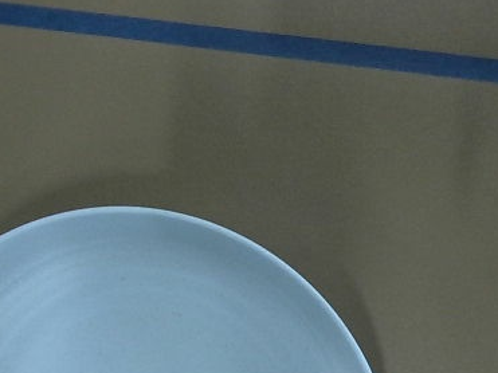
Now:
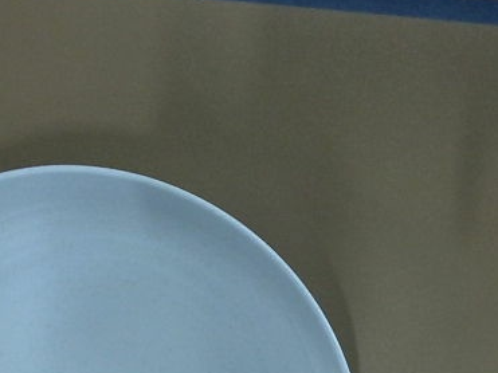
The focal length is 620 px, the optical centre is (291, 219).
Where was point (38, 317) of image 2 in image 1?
[88, 345]
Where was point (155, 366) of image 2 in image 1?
out of view
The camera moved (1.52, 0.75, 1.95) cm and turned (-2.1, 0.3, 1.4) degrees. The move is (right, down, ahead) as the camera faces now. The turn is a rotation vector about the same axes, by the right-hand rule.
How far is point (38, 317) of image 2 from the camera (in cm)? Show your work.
Match in image 1: (88, 345)
Lens distortion: small
Corrected for the turn = (88, 345) rotated by (2.1, -0.3, -1.4) degrees = (89, 327)
Disparity in x = 89 - 38 = 51 px
Pixels from centre = 89 - 291 = -202 px
Depth = (focal length * move right - pixels from centre * move ahead) / disparity = (620 * 1.52 - (-202) * 1.95) / 51 = (942.4 - (-393.9)) / 51 = 1336.3 / 51 = 26.2 cm
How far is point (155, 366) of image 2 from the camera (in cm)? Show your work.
Match in image 1: out of view, so can't triangulate
Estimated depth ~ 26.5 cm
